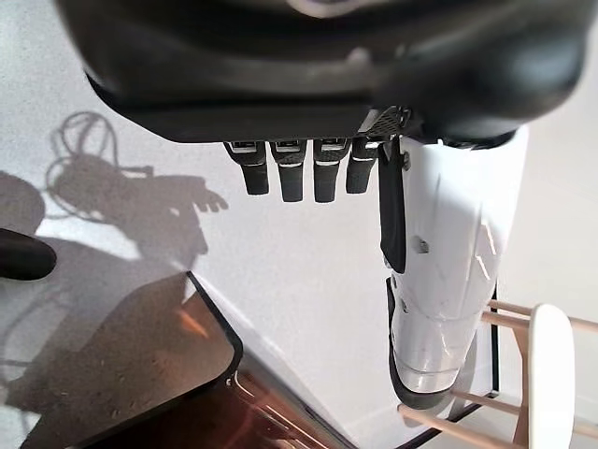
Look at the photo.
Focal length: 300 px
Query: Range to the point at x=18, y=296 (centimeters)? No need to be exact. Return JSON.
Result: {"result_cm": 45}
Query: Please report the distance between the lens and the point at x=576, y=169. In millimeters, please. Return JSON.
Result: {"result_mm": 1082}
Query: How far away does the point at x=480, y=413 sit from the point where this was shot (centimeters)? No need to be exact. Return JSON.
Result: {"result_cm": 112}
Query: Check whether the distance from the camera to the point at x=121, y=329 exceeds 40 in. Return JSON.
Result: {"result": false}
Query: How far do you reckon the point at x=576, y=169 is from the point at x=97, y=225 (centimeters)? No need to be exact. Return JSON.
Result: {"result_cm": 145}
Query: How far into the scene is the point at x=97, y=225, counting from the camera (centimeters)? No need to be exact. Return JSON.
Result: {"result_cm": 51}
